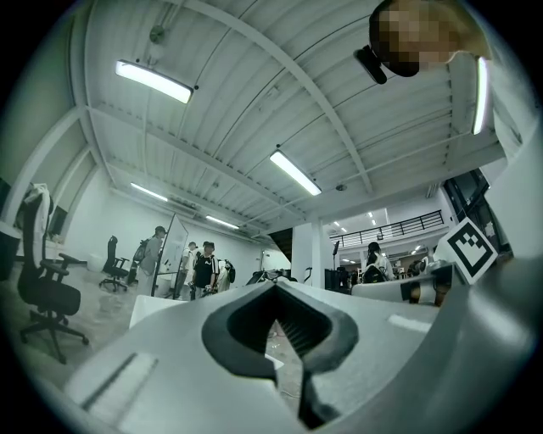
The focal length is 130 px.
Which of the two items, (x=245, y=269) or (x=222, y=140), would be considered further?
(x=245, y=269)

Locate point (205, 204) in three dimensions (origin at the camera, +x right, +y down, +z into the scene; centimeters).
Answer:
(-190.1, -36.3, 337.2)

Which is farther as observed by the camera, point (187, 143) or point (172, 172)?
point (172, 172)

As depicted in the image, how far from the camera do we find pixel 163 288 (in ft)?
8.352

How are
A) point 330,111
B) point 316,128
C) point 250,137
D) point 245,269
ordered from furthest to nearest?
1. point 245,269
2. point 250,137
3. point 316,128
4. point 330,111

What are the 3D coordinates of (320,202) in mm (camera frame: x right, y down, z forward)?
(1186, -386, 3090)

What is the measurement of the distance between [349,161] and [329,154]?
0.394 m

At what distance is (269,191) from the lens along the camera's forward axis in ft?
9.297

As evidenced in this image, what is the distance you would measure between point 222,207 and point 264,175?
1915 mm

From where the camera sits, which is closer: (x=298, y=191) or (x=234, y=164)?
(x=234, y=164)

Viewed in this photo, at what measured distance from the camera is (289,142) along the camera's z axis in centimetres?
173.6

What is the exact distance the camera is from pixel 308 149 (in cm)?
181.0

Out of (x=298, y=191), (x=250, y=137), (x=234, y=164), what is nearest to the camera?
(x=250, y=137)

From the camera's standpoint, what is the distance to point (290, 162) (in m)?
1.691

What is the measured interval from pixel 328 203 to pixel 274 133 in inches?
87.64

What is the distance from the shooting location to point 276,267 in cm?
518.5

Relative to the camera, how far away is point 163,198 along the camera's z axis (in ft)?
9.174

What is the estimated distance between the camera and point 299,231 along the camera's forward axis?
394.5 cm

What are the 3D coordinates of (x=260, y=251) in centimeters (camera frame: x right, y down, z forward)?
(-52.6, 148.1, 546.0)

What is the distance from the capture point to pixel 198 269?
197.0 centimetres

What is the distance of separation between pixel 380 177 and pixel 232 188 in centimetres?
319.7

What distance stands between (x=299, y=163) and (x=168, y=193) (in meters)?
3.677

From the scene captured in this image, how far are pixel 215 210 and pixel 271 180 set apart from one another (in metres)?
1.992
